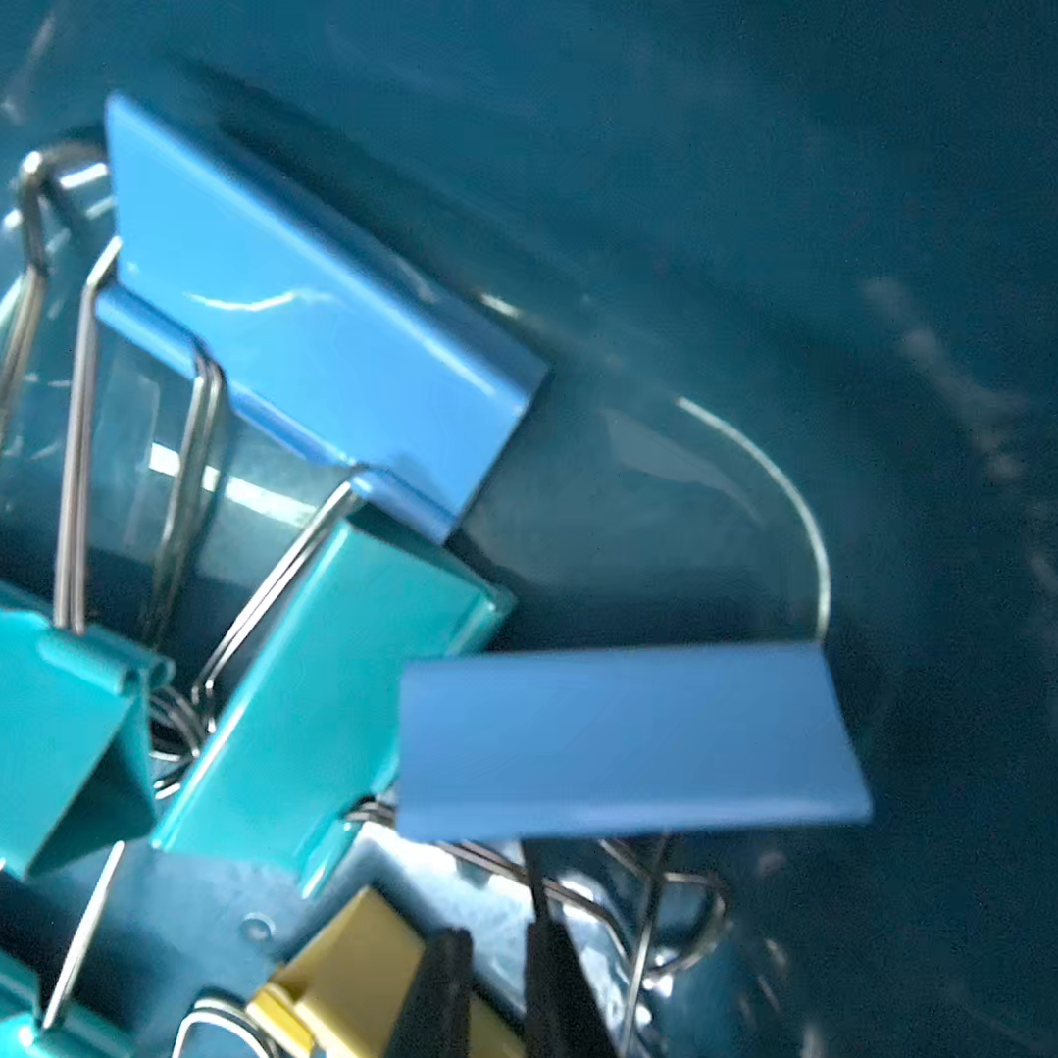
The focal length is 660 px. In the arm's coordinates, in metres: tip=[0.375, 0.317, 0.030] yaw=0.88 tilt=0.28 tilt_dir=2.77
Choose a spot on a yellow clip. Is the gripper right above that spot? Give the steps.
Yellow clip: at (328, 1002)
Spot straight below the gripper: (497, 915)
Offset right in the image ≈ -0.021 m
Offset up in the image ≈ -0.001 m
Image right, in the arm's axes = (cos(yaw), sin(yaw)) = (cos(0.88), sin(0.88)) = (0.637, 0.771)
Image up, in the arm's axes = (-sin(yaw), cos(yaw)) = (-0.771, 0.637)
Move = offset right × image right + offset up × image up = -0.021 × (0.637, 0.771) + (-0.001) × (-0.771, 0.637) = (-0.013, -0.017) m
Target = tip + move = (0.375, 0.317) + (-0.013, -0.017) = (0.362, 0.300) m
Length of the move = √((-0.013)² + (-0.017)²) = 0.021 m
Lined up (within 0.02 m)? 0.021 ≥ 0.02, so no
